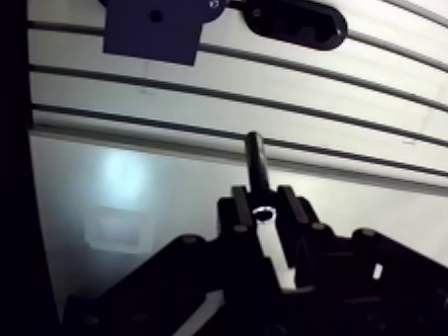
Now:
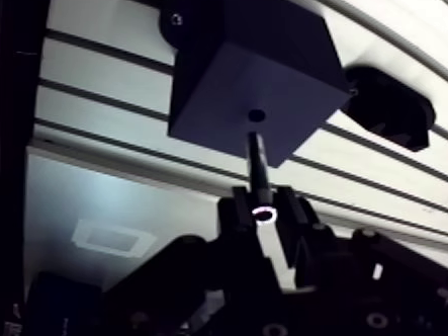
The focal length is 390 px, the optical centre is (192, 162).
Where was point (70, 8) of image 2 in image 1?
[40, 2]
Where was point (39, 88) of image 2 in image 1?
[31, 74]
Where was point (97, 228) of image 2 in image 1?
[103, 218]
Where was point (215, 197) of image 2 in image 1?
[191, 156]
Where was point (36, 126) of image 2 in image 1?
[34, 111]
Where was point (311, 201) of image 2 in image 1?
[284, 150]
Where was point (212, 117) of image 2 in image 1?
[125, 26]
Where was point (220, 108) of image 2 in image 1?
[128, 17]
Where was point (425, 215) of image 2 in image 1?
[409, 149]
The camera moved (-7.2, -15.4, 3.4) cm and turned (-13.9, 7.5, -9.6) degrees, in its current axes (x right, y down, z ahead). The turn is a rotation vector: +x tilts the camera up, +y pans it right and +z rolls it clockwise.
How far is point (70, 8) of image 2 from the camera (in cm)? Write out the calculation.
In image 1: (40, 2)
Lens distortion: too large to triangulate
Estimated depth ≈ 22.9 cm
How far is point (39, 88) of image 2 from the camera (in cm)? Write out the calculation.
In image 1: (31, 74)
Lens distortion: too large to triangulate
Estimated depth ≈ 28.9 cm
